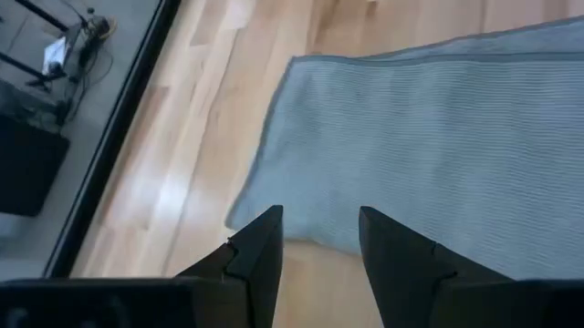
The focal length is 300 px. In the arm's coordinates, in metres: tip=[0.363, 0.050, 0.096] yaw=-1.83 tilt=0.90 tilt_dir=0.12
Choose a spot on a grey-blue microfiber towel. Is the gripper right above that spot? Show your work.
Grey-blue microfiber towel: pixel (429, 132)
Where the gripper would land: (374, 257)
Gap right in the image: about 0.046 m
Gap up in the image: about 0.074 m
Image right, in the arm's axes = (cos(yaw), sin(yaw)) = (cos(-1.83), sin(-1.83)) = (-0.256, -0.967)
Image up, in the arm's axes = (-sin(yaw), cos(yaw)) = (0.967, -0.256)
Move = gap right * image right + gap up * image up = 0.046 * (-0.256, -0.967) + 0.074 * (0.967, -0.256) = (0.060, -0.063) m
Target = tip + move = (0.363, 0.050) + (0.060, -0.063) = (0.423, -0.013) m
Length of the move = sqrt(0.060^2 + (-0.063)^2) = 0.087 m
Lined up (within 0.02 m)? 0.087 >= 0.02, so no
